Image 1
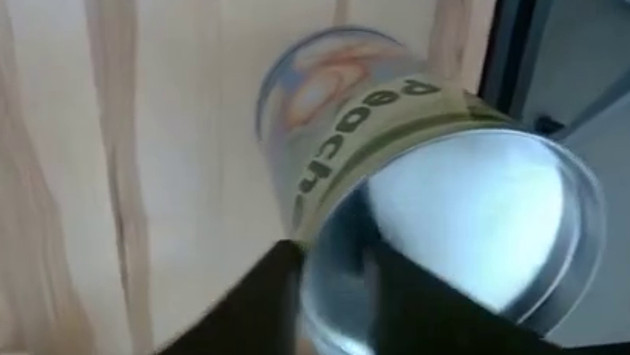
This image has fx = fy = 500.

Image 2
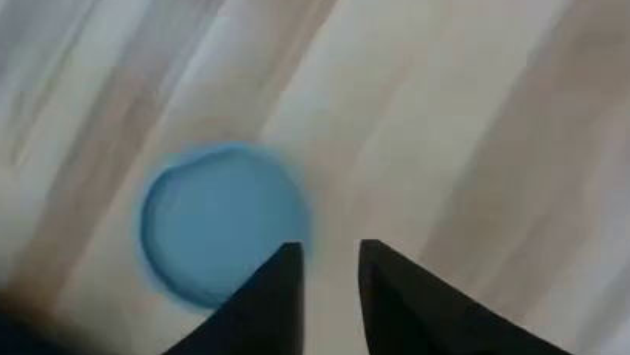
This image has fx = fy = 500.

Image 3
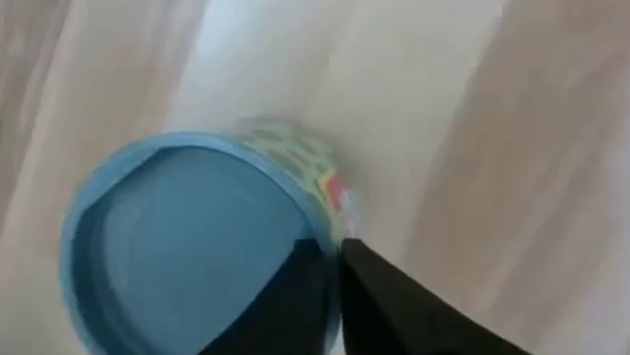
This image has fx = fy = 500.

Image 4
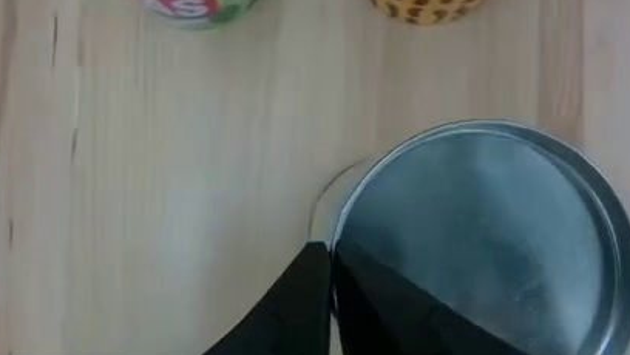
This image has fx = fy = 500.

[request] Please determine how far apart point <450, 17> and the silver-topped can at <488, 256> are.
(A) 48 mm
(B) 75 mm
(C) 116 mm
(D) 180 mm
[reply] C
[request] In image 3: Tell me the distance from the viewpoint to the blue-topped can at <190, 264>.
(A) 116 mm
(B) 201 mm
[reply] A
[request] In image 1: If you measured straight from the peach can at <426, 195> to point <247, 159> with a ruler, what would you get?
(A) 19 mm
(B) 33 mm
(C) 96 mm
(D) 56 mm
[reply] C
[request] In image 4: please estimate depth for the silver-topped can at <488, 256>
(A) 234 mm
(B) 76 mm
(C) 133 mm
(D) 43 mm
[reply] C
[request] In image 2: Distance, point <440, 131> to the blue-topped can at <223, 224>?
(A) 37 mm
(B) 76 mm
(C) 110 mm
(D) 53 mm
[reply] C
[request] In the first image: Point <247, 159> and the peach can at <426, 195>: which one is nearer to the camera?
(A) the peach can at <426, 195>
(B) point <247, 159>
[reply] A
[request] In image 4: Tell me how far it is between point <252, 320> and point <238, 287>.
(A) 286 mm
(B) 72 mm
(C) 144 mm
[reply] C
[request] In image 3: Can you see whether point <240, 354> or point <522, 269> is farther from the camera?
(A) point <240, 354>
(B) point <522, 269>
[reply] B
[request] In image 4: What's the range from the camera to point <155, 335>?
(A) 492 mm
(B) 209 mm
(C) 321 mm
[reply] B
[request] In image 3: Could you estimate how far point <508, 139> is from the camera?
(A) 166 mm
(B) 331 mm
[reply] A
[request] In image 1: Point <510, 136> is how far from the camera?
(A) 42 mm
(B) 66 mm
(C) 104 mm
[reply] C
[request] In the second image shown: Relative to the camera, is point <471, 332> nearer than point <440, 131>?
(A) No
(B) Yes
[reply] B
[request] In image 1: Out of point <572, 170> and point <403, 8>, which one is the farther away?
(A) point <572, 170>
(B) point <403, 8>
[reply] B
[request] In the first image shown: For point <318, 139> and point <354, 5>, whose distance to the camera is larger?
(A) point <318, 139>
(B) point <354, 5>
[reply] B
